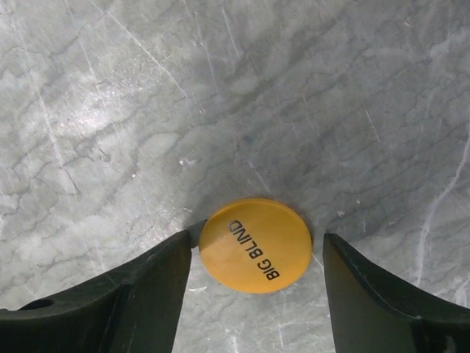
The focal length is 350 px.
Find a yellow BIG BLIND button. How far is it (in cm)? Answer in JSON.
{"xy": [256, 248], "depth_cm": 15.0}
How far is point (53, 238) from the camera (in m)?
0.15
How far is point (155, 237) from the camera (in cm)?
15.3
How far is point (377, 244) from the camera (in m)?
0.15
